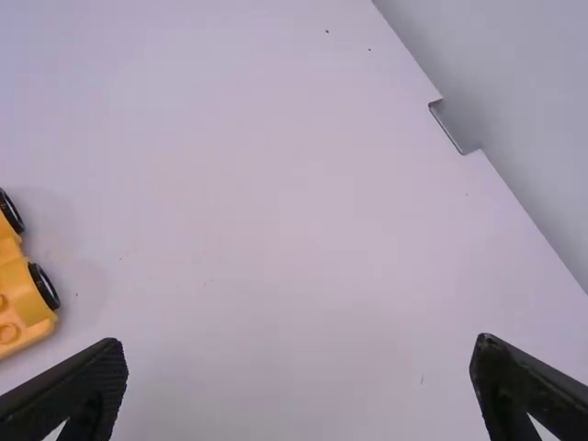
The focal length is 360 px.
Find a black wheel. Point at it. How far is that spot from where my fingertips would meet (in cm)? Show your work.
Where the fingertips would meet: at (297, 356), depth ~ 9.5 cm
Black wheel: at (48, 291), depth ~ 18.2 cm
Forward = object depth - fingertip depth = 18.2 - 9.5 = 8.7 cm
Right of the fingertips ~ -12.7 cm
Down from the fingertips ~ -0.1 cm
Distance = sqrt(forward**2 + right**2 + down**2) = sqrt(8.7**2 + (-12.7)**2 + (-0.1)**2) = 15.4 cm
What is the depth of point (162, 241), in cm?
22.9
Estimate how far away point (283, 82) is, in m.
0.32
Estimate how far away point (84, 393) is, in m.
0.08
